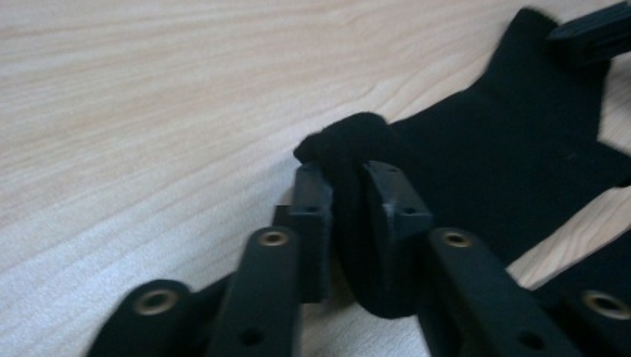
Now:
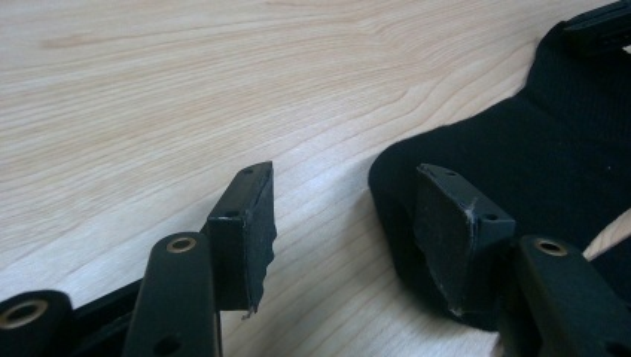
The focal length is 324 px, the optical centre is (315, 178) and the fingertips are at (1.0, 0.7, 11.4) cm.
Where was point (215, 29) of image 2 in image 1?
[168, 20]
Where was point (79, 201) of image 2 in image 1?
out of view
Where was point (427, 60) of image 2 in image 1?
[401, 53]
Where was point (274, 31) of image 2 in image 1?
[234, 23]
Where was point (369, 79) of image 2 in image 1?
[334, 74]
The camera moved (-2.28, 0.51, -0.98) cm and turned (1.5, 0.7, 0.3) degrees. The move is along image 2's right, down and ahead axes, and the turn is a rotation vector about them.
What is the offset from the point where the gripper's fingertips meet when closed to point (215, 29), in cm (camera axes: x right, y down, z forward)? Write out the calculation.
Match in image 1: (168, 20)
Lens distortion: small
Corrected for the turn = (168, 20) rotated by (-1.5, -0.7, -0.3) degrees = (164, 30)
Disparity in x = 164 - 215 = -51 px
Pixels from centre = 164 - 315 = -151 px
Depth = (focal length * move right - pixels from centre * move ahead) / disparity = (324 * (-2.28) - (-151) * (-0.98)) / (-51) = (-738.72 - 147.98) / (-51) = -886.7 / (-51) = 17.4 cm
Right of the camera = (x - centre x) * depth / focal length = (215 - 315) * 17.4 / 324 = -5.4 cm
Down from the camera = (y - centre y) * depth / focal length = (29 - 178) * 17.4 / 324 = -8.0 cm
Offset = (right, down, depth) - fingertips = (-5.4, -8.0, 17.4) - (1.0, 0.7, 11.4) = (-6.4, -8.7, 6.0) cm
Between the fingers? no
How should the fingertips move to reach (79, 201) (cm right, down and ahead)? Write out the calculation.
Match in image 1: out of view, so can't triangulate
Depth: about 11.1 cm
Right of the camera = (x - centre x) * depth / focal length = (79 - 315) * 11.1 / 324 = -8.1 cm
Down from the camera = (y - centre y) * depth / focal length = (201 - 178) * 11.1 / 324 = 0.8 cm
Offset = (right, down, depth) - fingertips = (-8.1, 0.8, 11.1) - (1.0, 0.7, 11.4) = (-9.1, 0.1, -0.3) cm
Between the fingers? no
